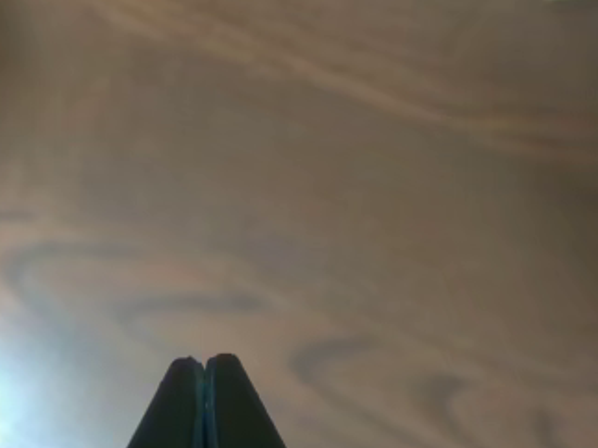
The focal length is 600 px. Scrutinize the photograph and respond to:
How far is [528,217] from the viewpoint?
0.493 metres

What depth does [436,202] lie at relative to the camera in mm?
489

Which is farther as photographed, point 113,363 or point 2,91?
point 2,91

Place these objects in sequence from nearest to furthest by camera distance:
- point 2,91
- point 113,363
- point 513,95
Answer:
point 113,363 < point 2,91 < point 513,95

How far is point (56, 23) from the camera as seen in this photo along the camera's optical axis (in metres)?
0.490

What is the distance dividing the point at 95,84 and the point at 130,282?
6.73 inches

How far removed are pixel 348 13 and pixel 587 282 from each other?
279mm

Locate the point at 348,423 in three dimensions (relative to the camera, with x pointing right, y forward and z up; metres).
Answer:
(0.033, 0.451, -0.141)

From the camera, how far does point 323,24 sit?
512 millimetres

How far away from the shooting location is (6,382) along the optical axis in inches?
16.99

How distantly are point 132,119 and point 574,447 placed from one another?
1.325 feet

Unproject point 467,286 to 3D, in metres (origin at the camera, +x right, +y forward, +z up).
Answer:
(0.122, 0.479, -0.045)

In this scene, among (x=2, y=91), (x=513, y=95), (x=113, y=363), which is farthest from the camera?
(x=513, y=95)

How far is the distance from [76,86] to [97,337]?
210 millimetres

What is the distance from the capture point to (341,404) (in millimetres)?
453

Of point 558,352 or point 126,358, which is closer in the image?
point 126,358

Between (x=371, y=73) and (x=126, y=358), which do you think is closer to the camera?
(x=126, y=358)

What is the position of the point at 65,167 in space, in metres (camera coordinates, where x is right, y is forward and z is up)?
(-0.191, 0.467, 0.046)

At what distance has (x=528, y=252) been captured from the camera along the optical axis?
0.488 m

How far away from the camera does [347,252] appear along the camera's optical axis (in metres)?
0.475

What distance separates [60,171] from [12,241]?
0.068m

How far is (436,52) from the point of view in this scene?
0.515 meters

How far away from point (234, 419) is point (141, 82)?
455 millimetres
